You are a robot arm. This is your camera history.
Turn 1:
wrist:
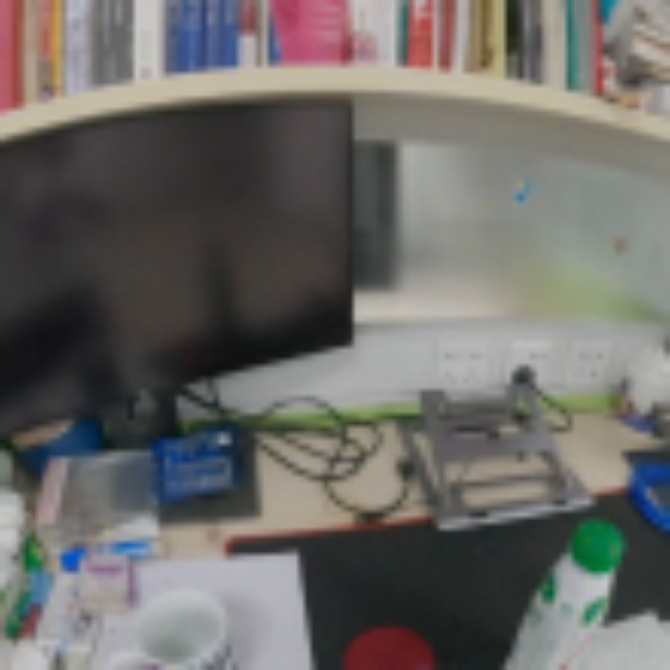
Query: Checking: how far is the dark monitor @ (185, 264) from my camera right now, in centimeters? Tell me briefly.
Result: Around 57.8 cm.
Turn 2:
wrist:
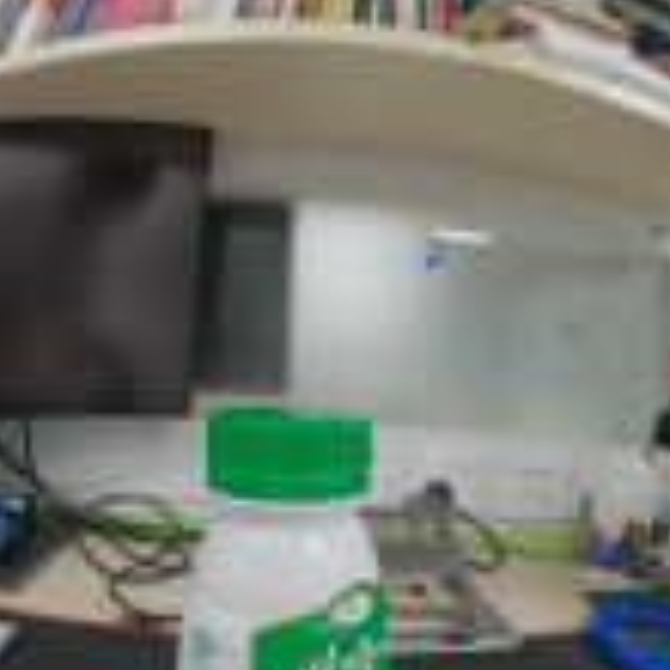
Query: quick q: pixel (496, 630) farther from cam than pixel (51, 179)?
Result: no
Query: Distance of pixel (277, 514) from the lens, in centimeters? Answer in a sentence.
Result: It's roughly 9.5 cm from the lens.
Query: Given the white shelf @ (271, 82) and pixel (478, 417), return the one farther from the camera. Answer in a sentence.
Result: That would be pixel (478, 417).
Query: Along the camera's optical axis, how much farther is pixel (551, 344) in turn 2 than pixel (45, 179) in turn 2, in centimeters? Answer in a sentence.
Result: Pixel (551, 344) in turn 2 is farther by 16.4 cm.
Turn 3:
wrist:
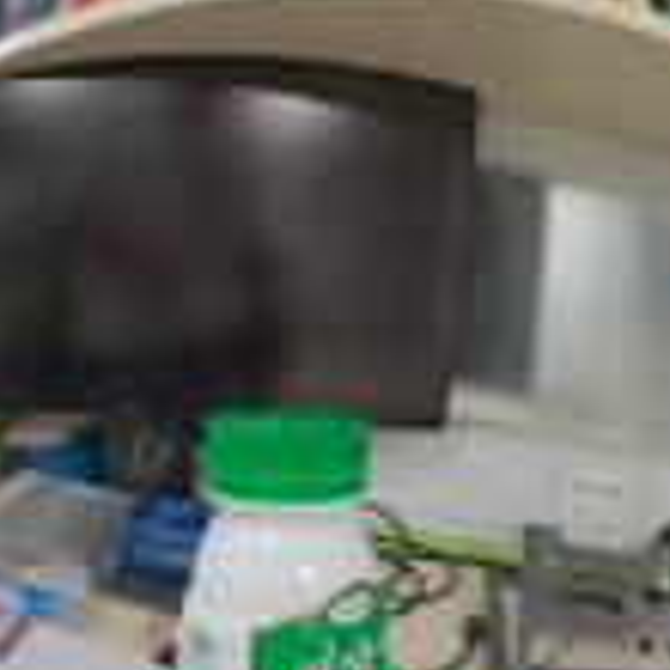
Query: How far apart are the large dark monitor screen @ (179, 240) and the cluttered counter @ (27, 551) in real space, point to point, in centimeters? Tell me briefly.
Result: About 29.4 cm, straight-line.
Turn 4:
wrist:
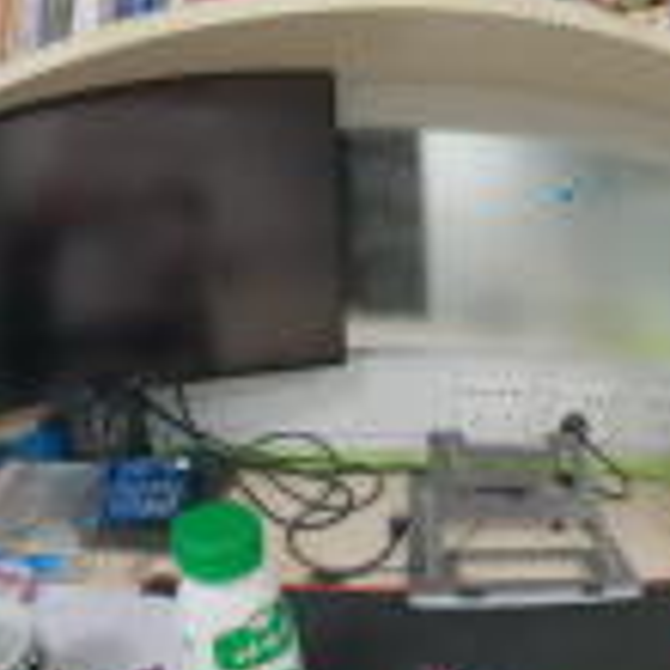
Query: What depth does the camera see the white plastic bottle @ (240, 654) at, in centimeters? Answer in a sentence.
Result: That's 19.8 cm.
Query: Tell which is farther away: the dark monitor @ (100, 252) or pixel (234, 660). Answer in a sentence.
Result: The dark monitor @ (100, 252) sits farther back.
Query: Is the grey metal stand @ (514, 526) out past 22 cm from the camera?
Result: yes
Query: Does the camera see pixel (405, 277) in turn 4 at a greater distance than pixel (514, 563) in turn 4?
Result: yes
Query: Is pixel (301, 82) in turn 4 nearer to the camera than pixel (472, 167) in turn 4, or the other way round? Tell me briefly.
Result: Pixel (301, 82) in turn 4.
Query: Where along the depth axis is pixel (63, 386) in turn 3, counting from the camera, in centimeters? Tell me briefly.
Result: Maybe 43.5 cm.
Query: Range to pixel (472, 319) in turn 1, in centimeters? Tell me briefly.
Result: 81.3 cm, roughly.
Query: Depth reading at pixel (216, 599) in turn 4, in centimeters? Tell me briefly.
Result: 19.8 cm.
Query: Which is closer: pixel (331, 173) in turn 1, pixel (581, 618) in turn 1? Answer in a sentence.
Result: Pixel (581, 618) in turn 1 is in front.
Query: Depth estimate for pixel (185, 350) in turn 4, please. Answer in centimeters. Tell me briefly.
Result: About 54.3 cm.
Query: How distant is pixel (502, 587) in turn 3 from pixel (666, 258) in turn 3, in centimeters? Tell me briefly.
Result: Estimated: 39.2 cm.
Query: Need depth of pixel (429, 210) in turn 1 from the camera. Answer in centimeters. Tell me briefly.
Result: Somewhere near 73.7 cm.
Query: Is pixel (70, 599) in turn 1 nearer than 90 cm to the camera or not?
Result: yes
